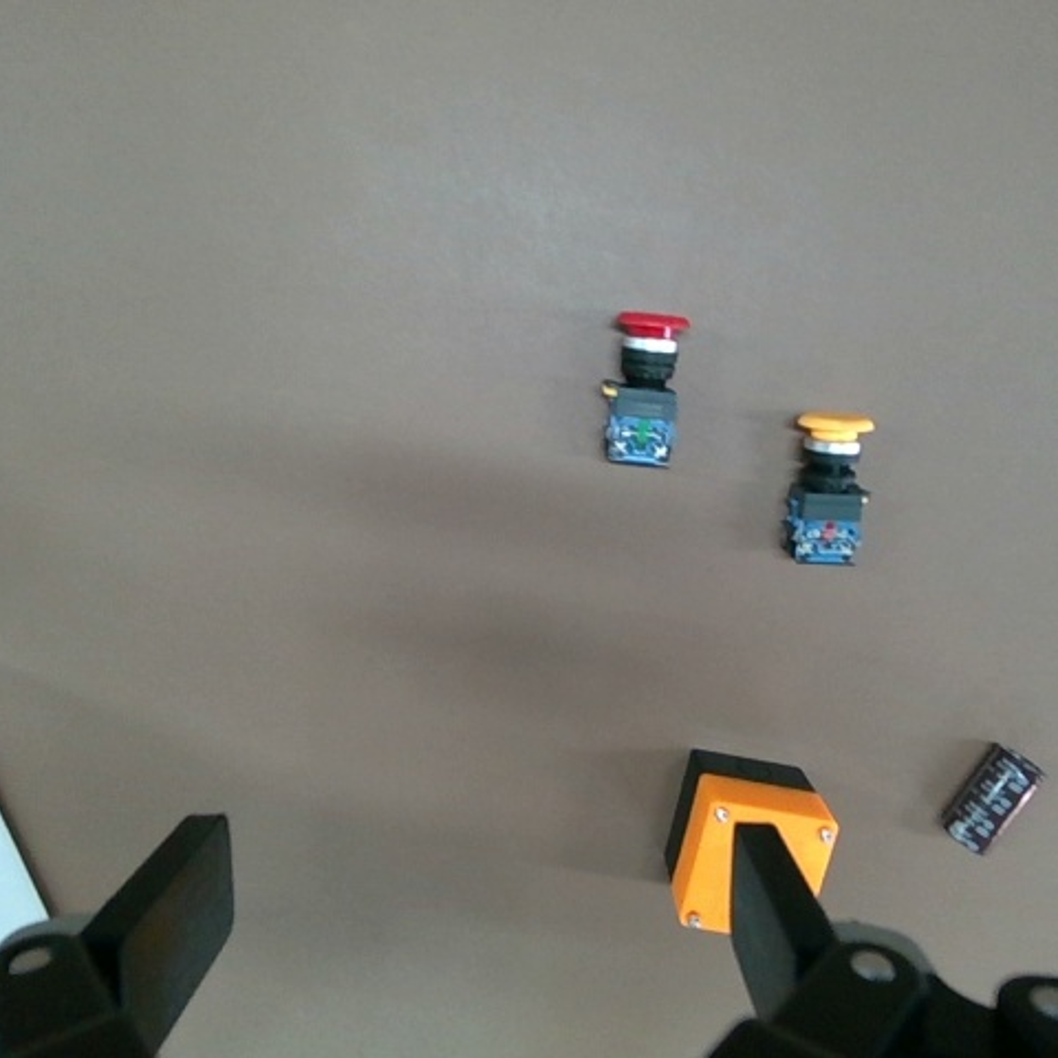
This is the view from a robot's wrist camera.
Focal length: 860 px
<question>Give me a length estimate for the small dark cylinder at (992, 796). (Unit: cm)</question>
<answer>6.2 cm</answer>
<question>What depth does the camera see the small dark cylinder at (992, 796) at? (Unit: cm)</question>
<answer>50.2 cm</answer>
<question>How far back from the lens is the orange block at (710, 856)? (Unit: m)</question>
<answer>0.462 m</answer>
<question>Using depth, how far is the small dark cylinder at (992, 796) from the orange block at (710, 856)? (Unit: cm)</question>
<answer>18.1 cm</answer>
